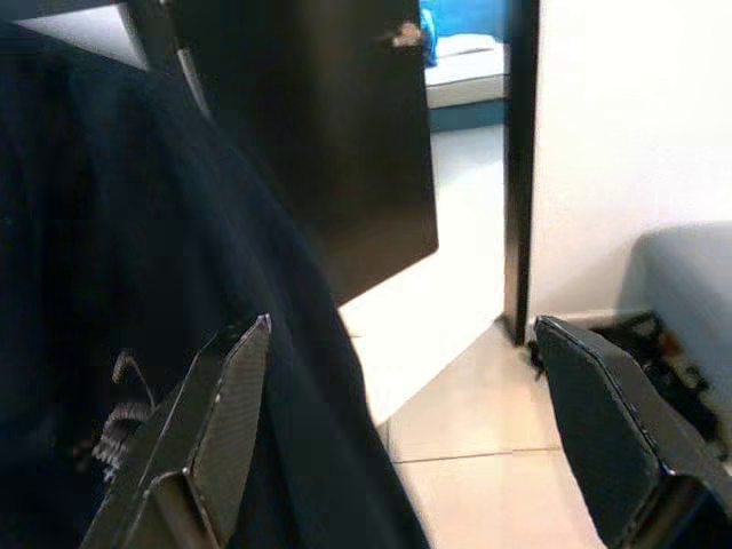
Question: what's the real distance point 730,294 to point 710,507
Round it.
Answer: Approx. 90 centimeters

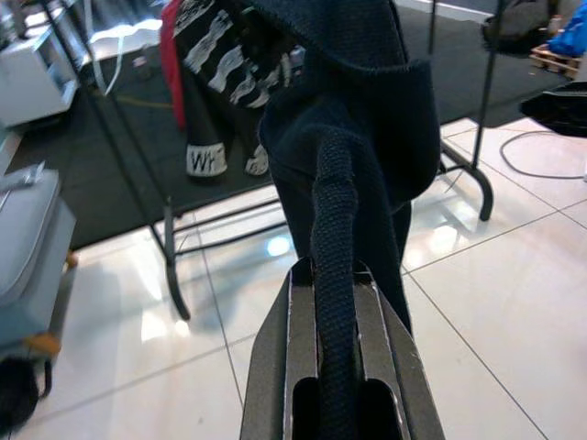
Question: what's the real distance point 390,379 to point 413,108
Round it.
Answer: Approx. 9 centimeters

